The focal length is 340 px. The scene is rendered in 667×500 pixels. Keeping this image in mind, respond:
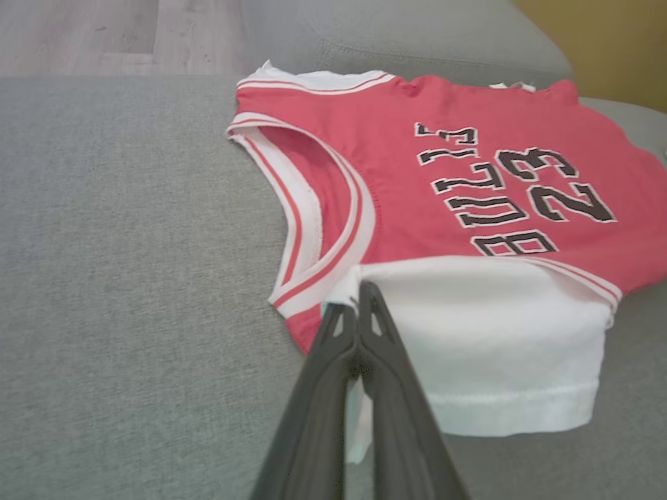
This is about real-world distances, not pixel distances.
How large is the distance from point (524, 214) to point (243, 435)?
0.23 metres

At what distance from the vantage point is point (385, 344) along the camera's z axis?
0.252 ft

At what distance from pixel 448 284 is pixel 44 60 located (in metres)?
1.20

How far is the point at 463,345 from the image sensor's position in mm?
117

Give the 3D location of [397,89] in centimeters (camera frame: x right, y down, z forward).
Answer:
(6.2, -15.6, 33.3)

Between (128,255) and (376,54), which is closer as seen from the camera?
(128,255)

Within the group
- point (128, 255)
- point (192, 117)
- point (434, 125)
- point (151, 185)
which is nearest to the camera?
point (128, 255)

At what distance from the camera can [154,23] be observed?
3.583 feet

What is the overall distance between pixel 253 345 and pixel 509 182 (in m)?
0.23

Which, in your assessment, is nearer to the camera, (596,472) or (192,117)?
(596,472)

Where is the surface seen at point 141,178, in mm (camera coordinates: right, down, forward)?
(-118, -44, 217)

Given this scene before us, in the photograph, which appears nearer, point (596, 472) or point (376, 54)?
point (596, 472)

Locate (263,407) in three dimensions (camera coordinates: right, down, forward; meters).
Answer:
(-0.031, 0.070, 0.149)

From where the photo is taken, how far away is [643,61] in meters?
0.58

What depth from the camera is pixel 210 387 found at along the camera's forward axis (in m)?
0.15

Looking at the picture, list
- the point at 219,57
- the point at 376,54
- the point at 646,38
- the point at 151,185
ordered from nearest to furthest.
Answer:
the point at 151,185, the point at 376,54, the point at 646,38, the point at 219,57

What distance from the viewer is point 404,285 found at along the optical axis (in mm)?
115

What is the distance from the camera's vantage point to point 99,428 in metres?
0.14

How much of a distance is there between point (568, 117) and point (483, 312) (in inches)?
14.62

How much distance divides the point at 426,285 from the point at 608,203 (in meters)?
0.26

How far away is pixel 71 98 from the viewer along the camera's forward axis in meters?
0.27

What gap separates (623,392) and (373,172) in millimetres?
209

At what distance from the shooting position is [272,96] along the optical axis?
284mm
